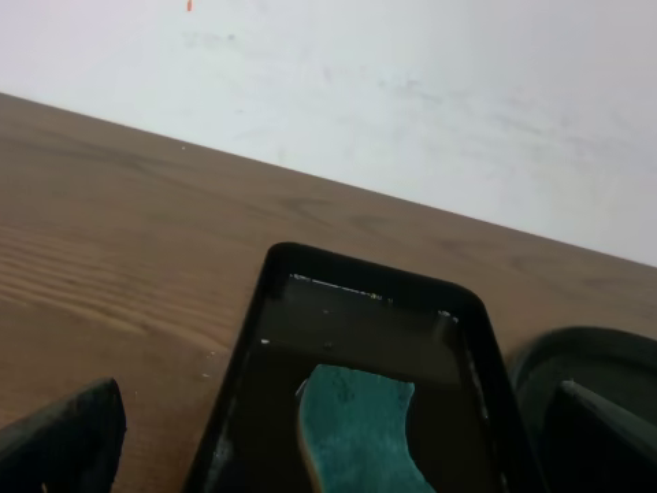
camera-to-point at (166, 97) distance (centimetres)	57
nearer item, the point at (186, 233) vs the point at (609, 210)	point at (186, 233)
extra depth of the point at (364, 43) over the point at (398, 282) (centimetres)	15
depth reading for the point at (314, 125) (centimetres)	58
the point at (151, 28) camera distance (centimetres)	53
